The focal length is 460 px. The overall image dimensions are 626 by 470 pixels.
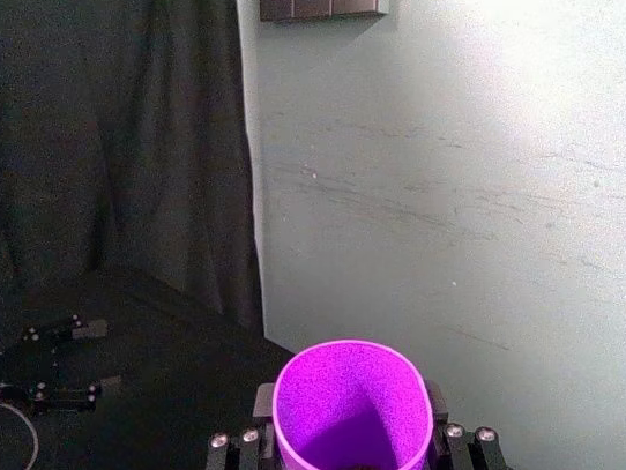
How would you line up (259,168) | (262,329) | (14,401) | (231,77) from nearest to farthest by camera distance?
(14,401) < (231,77) < (259,168) < (262,329)

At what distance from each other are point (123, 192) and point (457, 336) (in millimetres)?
694

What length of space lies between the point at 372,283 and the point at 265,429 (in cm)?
76.2

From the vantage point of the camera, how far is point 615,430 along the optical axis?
66.8 centimetres

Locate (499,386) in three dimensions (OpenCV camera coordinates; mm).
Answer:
(319, 259, 772)

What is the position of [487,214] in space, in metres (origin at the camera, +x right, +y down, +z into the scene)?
(0.274, -0.033, 0.709)

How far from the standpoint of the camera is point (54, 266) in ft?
2.817

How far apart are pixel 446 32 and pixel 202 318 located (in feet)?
1.914

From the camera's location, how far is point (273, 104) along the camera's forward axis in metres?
0.946

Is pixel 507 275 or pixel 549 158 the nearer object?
pixel 549 158

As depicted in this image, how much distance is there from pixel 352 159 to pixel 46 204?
1.854 ft

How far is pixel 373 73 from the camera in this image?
2.548 feet

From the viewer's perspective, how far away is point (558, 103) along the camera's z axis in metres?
0.607

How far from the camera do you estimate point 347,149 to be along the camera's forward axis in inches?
33.53

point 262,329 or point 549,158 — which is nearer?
point 549,158

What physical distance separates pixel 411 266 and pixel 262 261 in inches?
15.86

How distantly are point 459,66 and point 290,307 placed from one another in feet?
2.099

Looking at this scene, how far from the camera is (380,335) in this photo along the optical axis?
3.002ft

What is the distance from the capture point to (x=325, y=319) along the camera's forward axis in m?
1.006

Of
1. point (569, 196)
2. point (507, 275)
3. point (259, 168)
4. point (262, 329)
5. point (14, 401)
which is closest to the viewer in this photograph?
point (14, 401)

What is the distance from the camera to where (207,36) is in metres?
0.893

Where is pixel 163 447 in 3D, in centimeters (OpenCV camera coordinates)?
(-16.3, 23.1, 49.4)
